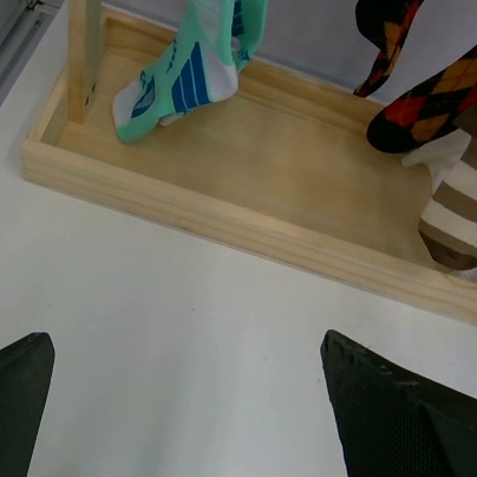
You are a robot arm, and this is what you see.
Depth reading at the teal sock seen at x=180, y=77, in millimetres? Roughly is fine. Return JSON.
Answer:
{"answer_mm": 409}
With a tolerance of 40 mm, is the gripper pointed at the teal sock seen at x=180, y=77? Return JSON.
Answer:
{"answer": false}
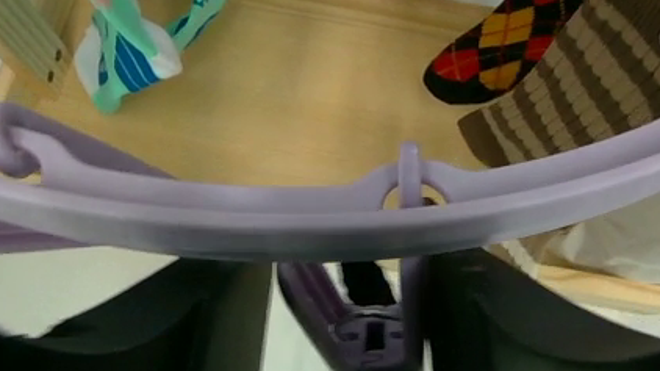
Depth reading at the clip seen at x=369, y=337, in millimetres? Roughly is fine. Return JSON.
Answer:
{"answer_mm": 120}
